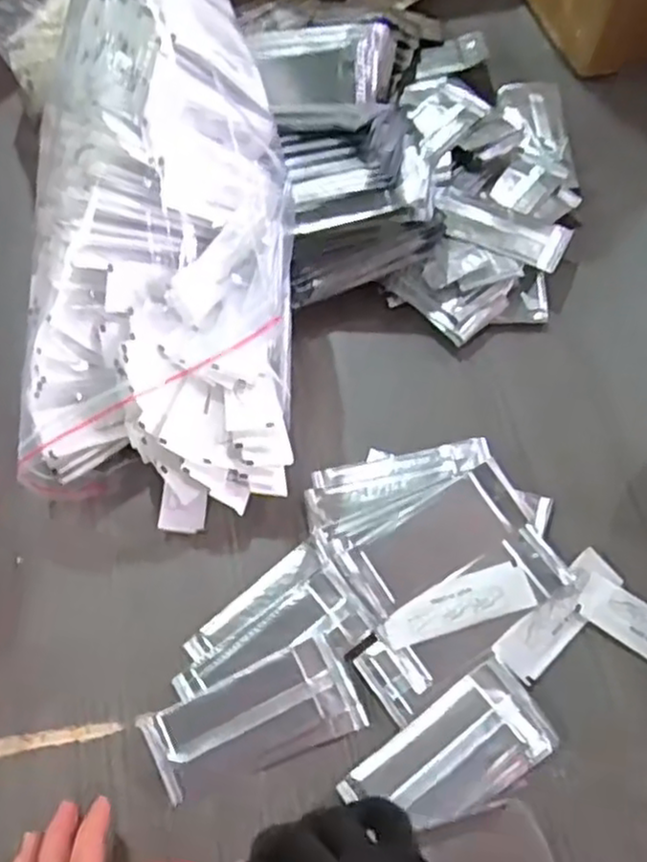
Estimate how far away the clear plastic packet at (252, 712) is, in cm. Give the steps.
Opposite edges: (153, 762), (350, 677)
Real size ≈ 12.9 cm
Size in pixels = √((350 - 153)² + (762 - 677)²) = 215 px
Focal length ≈ 720 px
Distance = focal length · real size / size in pixels = 720 · 12.9 / 215 = 43.2 cm
